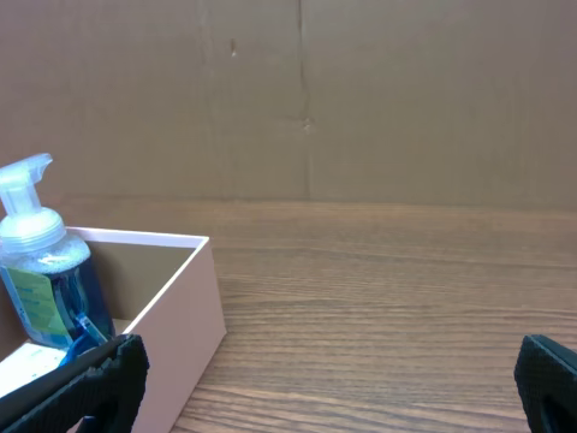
Check whether the bottle at pixel (42, 256) lies right of the TCP.
No.
How much farther forward along the gripper's pointing direction is the bottle at pixel (42, 256) than the fingertips in inches? Number only.
7.4
